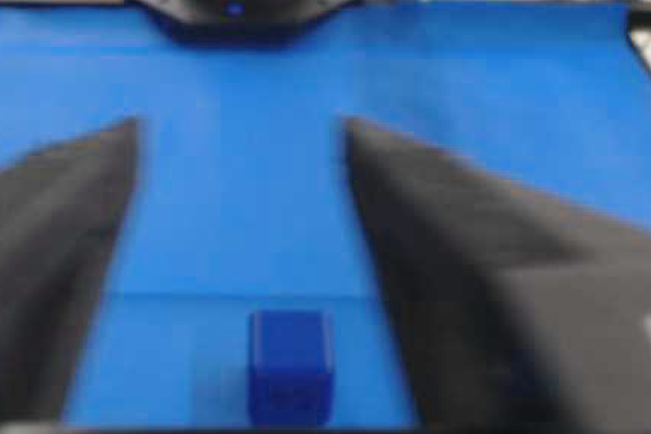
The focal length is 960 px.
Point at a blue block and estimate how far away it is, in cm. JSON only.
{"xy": [290, 342], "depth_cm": 44.8}
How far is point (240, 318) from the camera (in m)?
0.517
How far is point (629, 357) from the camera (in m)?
0.088
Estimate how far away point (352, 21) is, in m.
0.769
